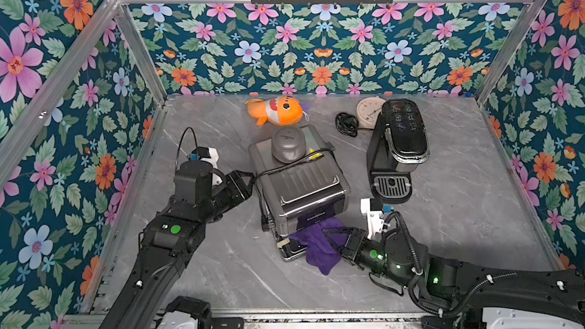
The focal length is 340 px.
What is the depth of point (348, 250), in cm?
65.8
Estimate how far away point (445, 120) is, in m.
1.157
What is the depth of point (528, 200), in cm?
102.2
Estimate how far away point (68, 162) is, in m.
0.808
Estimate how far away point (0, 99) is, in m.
0.625
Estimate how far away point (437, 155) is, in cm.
107.0
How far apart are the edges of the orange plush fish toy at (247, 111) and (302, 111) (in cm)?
20.0
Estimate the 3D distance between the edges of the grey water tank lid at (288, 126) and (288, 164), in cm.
8.3
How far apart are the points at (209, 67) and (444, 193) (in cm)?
86.3
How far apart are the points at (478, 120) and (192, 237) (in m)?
1.028
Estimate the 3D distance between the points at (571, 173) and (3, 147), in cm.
127.0
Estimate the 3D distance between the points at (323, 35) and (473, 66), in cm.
54.0
